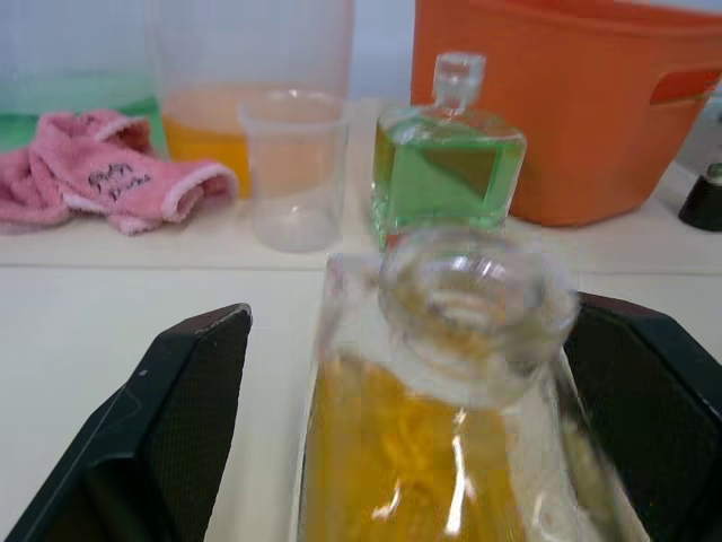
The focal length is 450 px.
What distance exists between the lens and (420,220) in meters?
0.293

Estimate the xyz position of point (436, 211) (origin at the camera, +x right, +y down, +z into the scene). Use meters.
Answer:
(0.050, -0.038, 0.292)

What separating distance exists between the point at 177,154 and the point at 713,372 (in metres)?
0.367

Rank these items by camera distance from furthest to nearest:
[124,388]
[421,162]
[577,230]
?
1. [577,230]
2. [421,162]
3. [124,388]

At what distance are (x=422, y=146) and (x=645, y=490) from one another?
231mm

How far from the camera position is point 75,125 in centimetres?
32.2

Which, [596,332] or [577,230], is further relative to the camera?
[577,230]

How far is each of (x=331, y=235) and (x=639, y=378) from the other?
0.246 m

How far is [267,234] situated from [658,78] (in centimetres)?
26.9

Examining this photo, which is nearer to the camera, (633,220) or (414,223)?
(414,223)

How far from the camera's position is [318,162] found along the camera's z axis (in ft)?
0.894

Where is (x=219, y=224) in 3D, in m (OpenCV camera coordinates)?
(-0.104, -0.034, 0.330)

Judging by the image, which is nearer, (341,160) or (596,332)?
(596,332)

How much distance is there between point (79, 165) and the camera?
12.55 inches

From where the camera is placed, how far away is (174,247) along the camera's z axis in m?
0.305

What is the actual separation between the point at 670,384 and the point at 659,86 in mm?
304

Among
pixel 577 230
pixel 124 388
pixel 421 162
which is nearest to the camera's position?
pixel 124 388

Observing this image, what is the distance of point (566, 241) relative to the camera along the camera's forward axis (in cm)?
34.6

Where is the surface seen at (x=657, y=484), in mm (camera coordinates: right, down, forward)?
(45, 33, 66)

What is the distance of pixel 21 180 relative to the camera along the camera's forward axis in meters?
0.314

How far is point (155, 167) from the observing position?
31.5cm

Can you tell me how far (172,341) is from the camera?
7.2 cm

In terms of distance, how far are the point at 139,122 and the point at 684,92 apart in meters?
0.399
